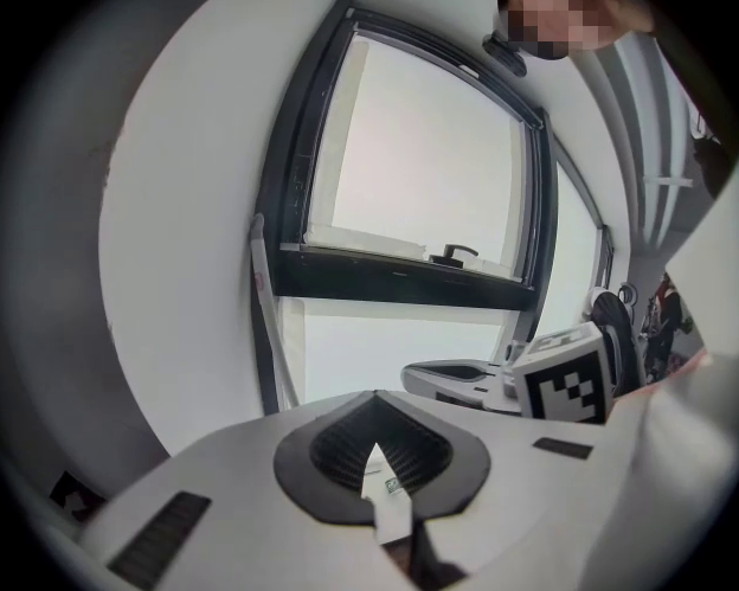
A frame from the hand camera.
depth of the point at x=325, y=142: 0.339m.
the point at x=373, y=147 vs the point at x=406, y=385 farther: The point at x=373, y=147.
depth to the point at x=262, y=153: 0.208m.
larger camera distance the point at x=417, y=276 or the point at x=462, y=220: The point at x=462, y=220.
